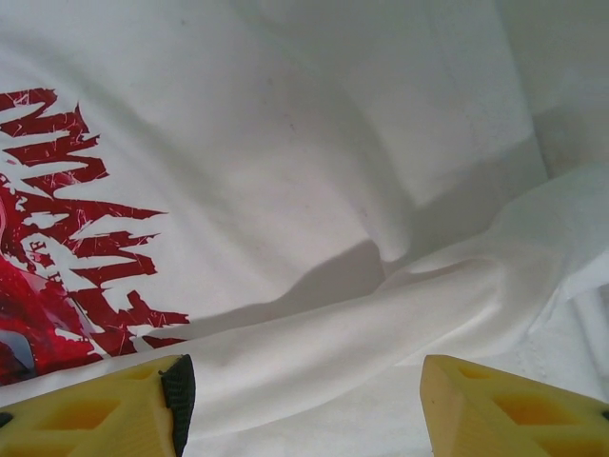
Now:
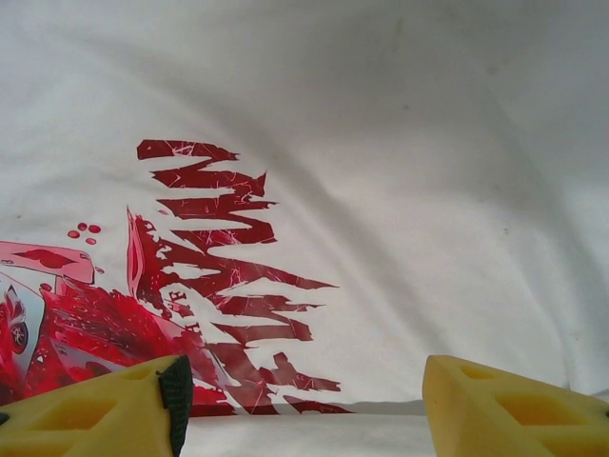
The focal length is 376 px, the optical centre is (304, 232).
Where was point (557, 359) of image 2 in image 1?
hidden
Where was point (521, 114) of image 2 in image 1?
[346, 212]
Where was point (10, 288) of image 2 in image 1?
out of view
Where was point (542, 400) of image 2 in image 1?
on the gripper
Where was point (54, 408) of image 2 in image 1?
on the gripper
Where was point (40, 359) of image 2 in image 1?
out of view
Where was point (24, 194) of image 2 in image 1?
out of view
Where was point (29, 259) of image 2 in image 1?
out of view
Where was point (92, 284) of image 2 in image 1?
hidden
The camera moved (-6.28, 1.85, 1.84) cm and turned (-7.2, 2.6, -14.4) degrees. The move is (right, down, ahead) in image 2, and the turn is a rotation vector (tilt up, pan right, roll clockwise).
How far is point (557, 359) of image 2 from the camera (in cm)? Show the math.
In image 1: hidden, so can't triangulate
Depth by eye ≈ 14.7 cm
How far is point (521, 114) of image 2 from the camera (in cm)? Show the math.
In image 1: (346, 212)
Lens distortion: small
With the camera's turn undone = (346, 212) rotated by (7.2, -2.6, 14.4) degrees = (339, 174)
Parallax in x = 339 − 521 = -182 px
Pixels from centre = 339 − 304 = 35 px
Depth = (focal length × move right − pixels from centre × move ahead) / parallax = (376 × (-6.28) − 35 × 1.84) / (-182) = (-2361.28 − 64.4) / (-182) = -2425.68 / (-182) = 13.3 cm
